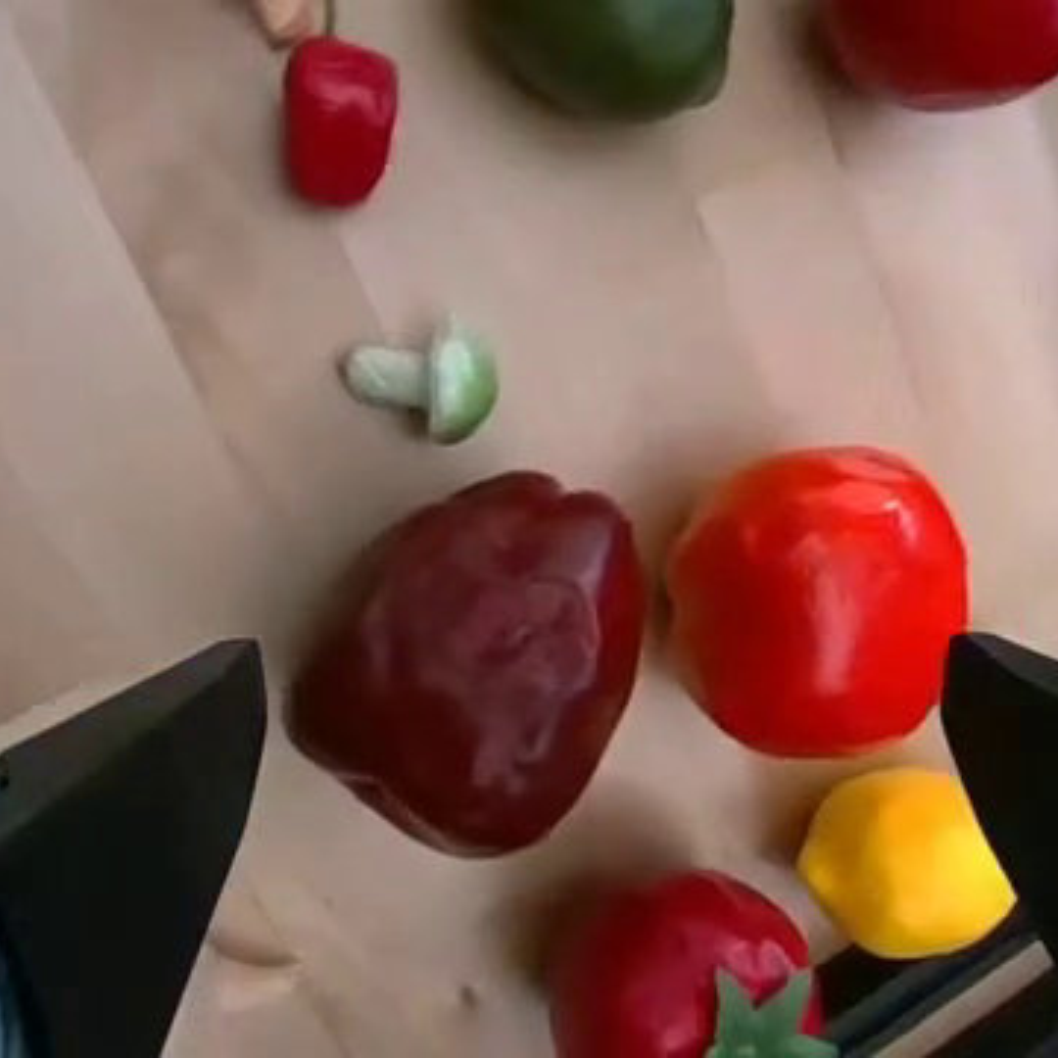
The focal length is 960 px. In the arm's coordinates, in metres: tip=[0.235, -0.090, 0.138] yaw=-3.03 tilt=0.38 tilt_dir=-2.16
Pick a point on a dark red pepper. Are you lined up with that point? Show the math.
Dark red pepper: at (465, 662)
Going straight down, the gripper lands at: (445, 588)
Gap right in the image ≈ 0.004 m
Gap up in the image ≈ -0.013 m
Image right, in the arm's axes = (cos(yaw), sin(yaw)) = (cos(-3.03), sin(-3.03)) = (-0.994, -0.111)
Image up, in the arm's axes = (-sin(yaw), cos(yaw)) = (0.111, -0.994)
Move = gap right · image right + gap up · image up = 0.004 · (-0.994, -0.111) + (-0.013) · (0.111, -0.994) = (-0.005, 0.012) m
Target = tip + move = (0.235, -0.090) + (-0.005, 0.012) = (0.230, -0.078) m
Length of the move = √((-0.005)² + 0.012²) = 0.013 m
Lined up (within 0.02 m)? 0.013 < 0.02, so yes
